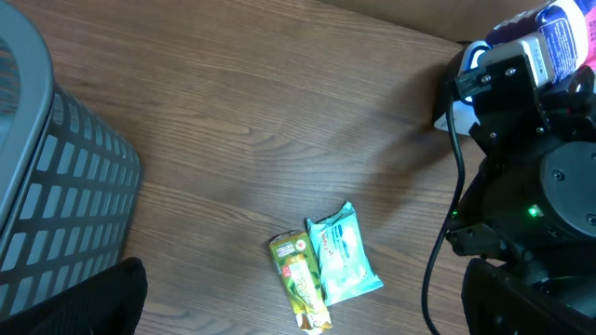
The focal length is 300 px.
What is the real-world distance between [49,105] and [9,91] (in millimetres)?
238

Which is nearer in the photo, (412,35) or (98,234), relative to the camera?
(98,234)

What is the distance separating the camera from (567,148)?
17.7cm

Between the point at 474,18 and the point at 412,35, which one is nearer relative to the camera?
the point at 474,18

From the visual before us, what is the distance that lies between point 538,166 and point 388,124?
32.9 centimetres

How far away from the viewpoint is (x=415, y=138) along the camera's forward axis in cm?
49.8

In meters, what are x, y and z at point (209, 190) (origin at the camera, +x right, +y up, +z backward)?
(-0.136, -0.033, -0.458)

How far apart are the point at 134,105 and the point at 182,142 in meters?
0.097

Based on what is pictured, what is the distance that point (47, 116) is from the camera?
19.2 cm

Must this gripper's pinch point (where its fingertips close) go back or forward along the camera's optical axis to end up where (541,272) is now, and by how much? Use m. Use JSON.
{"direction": "forward", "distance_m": 0.100}

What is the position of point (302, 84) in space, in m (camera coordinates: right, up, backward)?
(0.004, 0.139, -0.496)

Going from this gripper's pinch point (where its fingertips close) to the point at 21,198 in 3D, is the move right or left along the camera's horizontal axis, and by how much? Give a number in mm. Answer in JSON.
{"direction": "left", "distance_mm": 179}

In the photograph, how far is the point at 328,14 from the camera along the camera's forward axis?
0.519 m

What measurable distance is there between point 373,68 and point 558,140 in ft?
1.073

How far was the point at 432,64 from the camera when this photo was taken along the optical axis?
0.521 metres

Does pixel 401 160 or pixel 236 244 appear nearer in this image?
pixel 236 244

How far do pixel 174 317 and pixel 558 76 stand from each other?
20.20 inches

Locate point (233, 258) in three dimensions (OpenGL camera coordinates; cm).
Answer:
(-9.9, -13.2, -44.6)

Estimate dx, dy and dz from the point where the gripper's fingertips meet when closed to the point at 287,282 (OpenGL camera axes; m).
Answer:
(-0.016, -0.119, -0.311)

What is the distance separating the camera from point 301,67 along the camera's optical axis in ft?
1.642

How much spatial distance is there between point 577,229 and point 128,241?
49.3 centimetres

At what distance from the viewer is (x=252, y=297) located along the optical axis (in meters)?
0.440

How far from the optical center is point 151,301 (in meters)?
0.429

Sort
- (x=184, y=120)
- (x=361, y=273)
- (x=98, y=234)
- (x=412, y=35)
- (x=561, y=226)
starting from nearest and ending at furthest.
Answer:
(x=561, y=226), (x=98, y=234), (x=361, y=273), (x=184, y=120), (x=412, y=35)

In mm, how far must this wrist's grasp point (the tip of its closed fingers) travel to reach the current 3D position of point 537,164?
170

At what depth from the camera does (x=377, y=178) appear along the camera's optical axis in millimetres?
482

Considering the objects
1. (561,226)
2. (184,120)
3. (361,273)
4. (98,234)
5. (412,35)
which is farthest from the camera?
(412,35)
